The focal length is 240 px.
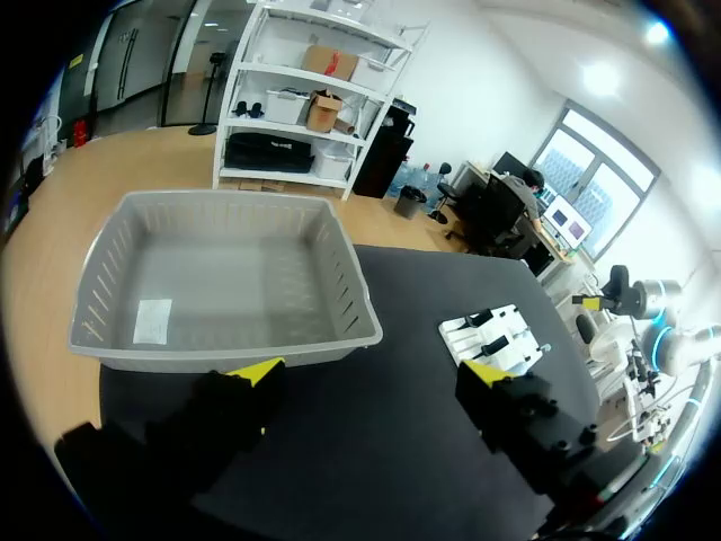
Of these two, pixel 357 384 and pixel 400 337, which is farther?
pixel 400 337

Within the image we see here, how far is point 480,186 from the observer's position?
8.075 ft

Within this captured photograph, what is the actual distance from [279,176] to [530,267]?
251.3 centimetres

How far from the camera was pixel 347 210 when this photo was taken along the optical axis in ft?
6.36

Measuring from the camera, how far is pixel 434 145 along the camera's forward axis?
2.24 m

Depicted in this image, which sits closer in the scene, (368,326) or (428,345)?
(368,326)

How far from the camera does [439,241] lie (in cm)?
220.3

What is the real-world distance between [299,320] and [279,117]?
5.227 feet

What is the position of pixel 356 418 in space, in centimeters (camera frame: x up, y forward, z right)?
(-15.7, 22.6, -1.6)

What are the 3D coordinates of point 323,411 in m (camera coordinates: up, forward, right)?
(-0.144, 0.218, -0.050)

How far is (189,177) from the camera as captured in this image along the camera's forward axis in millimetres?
1379

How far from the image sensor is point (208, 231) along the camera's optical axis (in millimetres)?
290

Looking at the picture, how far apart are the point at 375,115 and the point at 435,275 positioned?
1.81m

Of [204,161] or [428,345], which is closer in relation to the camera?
[428,345]

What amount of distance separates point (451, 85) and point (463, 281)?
2.32m

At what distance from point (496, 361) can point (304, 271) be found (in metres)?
0.37

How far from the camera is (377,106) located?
1678 mm

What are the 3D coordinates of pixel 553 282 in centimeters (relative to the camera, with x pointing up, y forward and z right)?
(-8.3, 222.9, 219.5)

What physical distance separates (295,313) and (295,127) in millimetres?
1556

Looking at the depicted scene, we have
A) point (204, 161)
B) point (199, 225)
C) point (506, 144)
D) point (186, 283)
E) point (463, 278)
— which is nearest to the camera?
point (186, 283)

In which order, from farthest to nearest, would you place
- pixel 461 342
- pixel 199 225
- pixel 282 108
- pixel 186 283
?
pixel 282 108, pixel 461 342, pixel 199 225, pixel 186 283

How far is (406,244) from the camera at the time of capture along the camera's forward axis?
192.5 cm

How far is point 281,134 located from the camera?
1.64m
